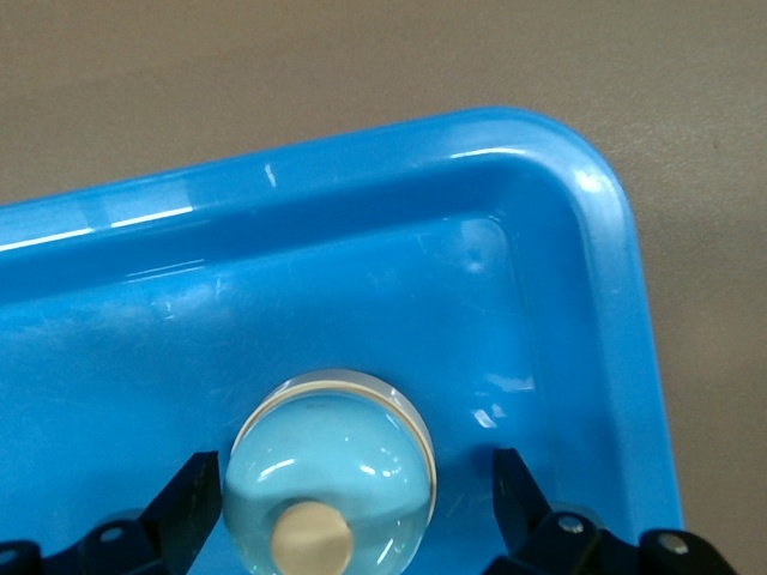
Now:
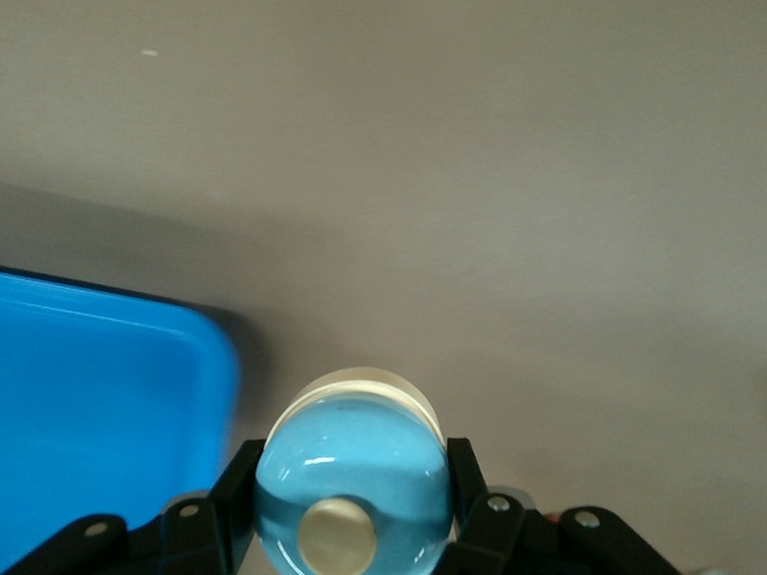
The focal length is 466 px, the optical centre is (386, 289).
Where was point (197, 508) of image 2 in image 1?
on the gripper
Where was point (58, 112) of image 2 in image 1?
out of view
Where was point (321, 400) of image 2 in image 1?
moved
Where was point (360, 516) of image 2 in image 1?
moved
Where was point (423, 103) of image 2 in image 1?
out of view
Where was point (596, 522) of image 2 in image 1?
on the gripper
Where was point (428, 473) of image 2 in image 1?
moved
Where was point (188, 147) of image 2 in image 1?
out of view
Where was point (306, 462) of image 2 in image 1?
moved
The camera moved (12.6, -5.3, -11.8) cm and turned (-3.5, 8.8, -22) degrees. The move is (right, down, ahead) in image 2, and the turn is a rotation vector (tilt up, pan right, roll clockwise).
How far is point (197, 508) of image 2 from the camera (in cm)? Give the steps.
In image 1: it moves with the camera, so can't triangulate
Estimated depth: about 11.2 cm
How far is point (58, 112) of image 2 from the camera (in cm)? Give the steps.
In image 1: out of view, so can't triangulate
Estimated depth: about 24.5 cm
